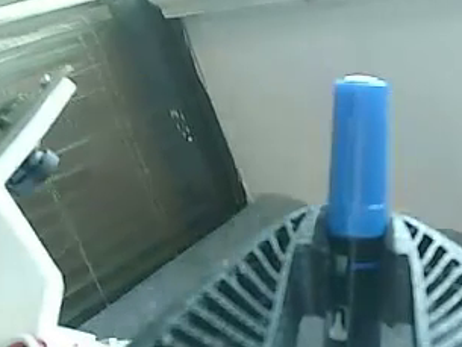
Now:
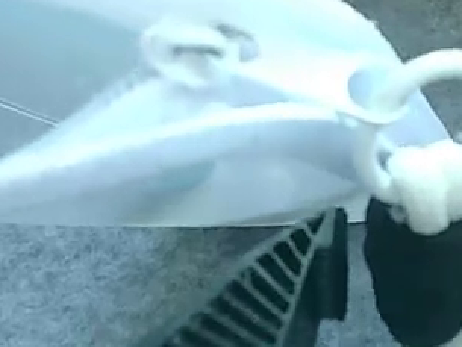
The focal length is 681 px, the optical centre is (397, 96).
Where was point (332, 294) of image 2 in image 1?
on the gripper
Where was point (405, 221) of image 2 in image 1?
moved
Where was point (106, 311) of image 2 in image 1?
out of view
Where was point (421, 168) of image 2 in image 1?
out of view
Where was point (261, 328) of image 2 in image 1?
on the gripper
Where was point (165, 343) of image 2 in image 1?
on the gripper
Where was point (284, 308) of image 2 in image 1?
on the gripper
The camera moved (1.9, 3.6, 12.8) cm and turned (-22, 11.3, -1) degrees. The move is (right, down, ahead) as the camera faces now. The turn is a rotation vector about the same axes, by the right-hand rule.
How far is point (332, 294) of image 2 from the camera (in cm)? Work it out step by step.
Match in image 1: it moves with the camera, so can't triangulate
Estimated depth ≈ 11.5 cm
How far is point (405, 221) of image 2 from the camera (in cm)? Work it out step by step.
Match in image 1: it moved, so can't triangulate
Estimated depth ≈ 10.4 cm
